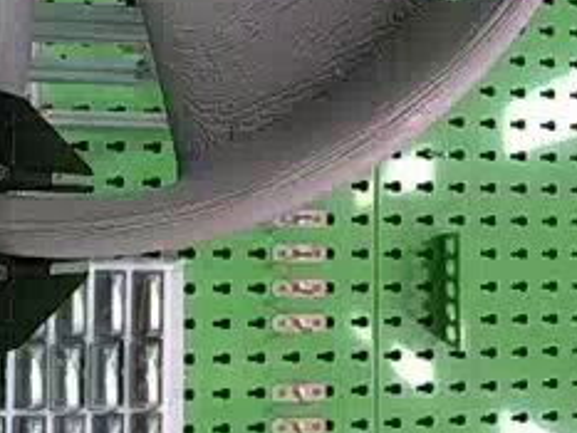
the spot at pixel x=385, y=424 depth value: 72.5 cm
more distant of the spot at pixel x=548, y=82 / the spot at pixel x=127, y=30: the spot at pixel x=548, y=82
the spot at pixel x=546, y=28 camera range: 78.1 cm
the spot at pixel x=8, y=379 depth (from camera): 55.7 cm
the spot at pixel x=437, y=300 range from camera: 72.9 cm
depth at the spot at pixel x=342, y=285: 72.5 cm
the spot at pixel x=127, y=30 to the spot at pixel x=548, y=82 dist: 63.7 cm
